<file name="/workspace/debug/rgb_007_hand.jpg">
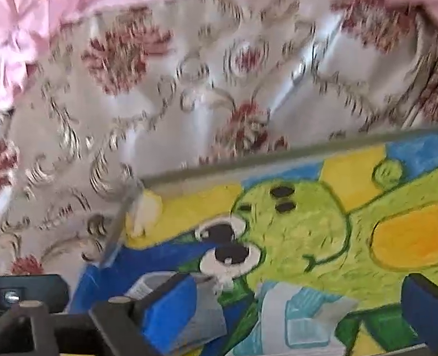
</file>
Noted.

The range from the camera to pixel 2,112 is 634 millimeters.
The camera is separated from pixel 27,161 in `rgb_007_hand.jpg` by 500 millimeters.
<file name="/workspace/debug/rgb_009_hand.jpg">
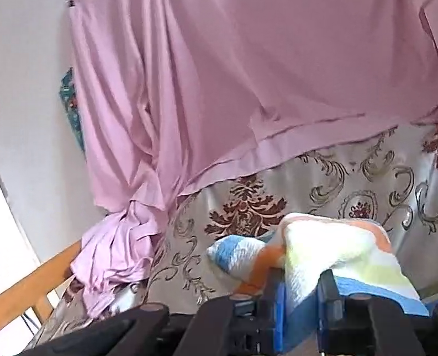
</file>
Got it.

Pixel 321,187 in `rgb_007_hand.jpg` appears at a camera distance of 392 millimeters.
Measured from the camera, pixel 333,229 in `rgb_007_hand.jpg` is 342 millimeters away.
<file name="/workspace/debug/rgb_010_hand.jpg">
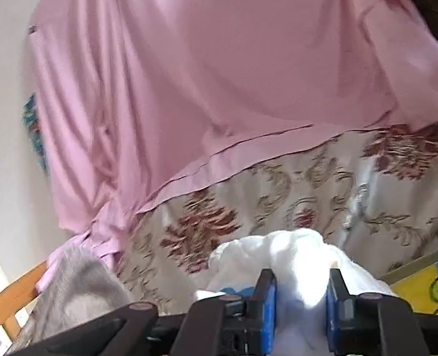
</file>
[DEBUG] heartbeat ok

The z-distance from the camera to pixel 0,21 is 1249 millimeters.
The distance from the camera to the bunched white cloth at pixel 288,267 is 133 millimeters.
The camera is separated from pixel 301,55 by 921 millimeters.
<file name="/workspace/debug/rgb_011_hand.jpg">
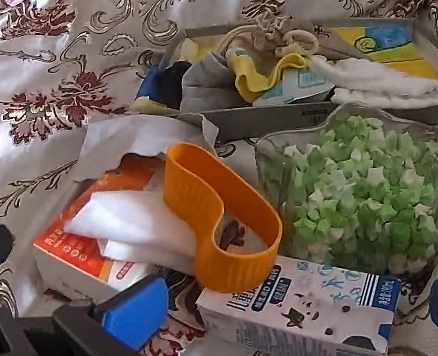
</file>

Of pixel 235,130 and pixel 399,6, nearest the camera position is pixel 235,130.
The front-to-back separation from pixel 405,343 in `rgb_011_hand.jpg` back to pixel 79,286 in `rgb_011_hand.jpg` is 37 millimeters.
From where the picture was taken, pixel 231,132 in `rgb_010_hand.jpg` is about 918 millimeters away.
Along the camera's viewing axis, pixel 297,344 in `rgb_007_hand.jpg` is 205 millimeters out.
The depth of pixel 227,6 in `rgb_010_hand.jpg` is 974 millimeters.
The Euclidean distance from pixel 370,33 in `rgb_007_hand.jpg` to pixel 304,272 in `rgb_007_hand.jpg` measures 336 millimeters.
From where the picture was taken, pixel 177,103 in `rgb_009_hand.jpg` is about 1030 millimeters away.
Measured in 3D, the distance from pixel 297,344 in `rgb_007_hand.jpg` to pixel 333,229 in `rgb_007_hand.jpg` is 156 millimeters.
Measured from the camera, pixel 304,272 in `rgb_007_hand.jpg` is 310 millimeters away.
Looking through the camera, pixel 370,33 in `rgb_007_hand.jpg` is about 480 millimeters away.
